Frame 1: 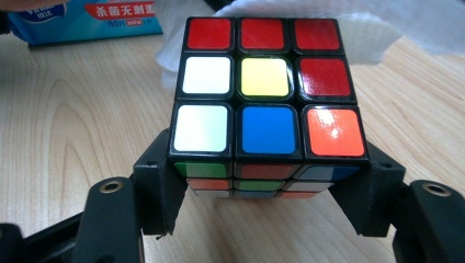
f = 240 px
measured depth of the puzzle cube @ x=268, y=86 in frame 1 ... 6.5 cm.
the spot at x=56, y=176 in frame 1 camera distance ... 13.3 cm.
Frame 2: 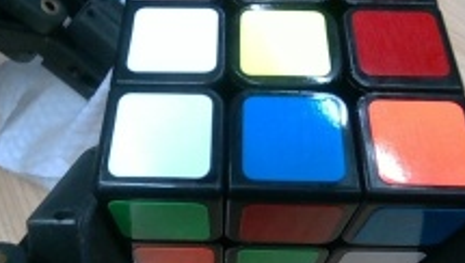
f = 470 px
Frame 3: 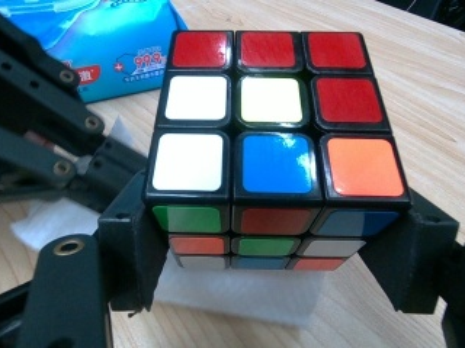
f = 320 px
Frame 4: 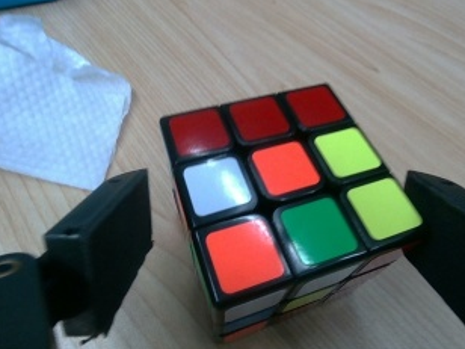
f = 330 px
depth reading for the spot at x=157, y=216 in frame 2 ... 6.3 cm.
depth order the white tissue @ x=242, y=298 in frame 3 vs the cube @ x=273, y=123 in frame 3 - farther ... The white tissue.
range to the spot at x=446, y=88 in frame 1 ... 20.4 cm.
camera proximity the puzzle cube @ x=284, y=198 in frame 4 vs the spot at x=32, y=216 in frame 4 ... The puzzle cube @ x=284, y=198 in frame 4.
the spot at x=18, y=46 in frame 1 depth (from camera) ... 20.6 cm.
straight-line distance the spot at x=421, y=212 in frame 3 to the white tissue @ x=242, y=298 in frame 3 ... 10.4 cm.
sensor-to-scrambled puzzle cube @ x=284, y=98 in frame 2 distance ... 6.5 cm.
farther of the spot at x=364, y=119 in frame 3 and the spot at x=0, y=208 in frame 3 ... The spot at x=0, y=208 in frame 3.
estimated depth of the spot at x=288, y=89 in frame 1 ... 6.5 cm.
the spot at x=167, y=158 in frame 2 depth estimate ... 5.9 cm.
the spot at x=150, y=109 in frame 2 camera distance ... 6.3 cm.
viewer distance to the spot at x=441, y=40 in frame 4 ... 21.6 cm.
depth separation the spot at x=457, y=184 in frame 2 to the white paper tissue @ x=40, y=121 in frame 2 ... 9.6 cm.
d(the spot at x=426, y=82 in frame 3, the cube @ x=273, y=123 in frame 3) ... 27.5 cm.
